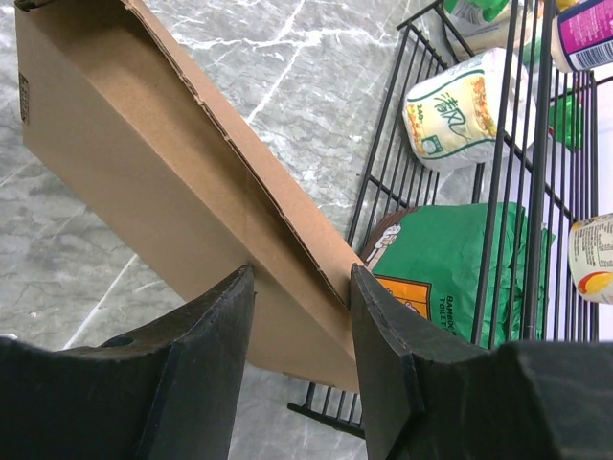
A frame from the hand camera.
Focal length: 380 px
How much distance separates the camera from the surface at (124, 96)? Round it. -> 12cm
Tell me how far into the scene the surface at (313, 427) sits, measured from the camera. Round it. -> 29cm
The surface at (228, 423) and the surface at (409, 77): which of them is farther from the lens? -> The surface at (409, 77)
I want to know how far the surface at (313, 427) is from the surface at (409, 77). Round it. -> 38cm
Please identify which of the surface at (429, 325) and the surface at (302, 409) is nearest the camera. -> The surface at (429, 325)
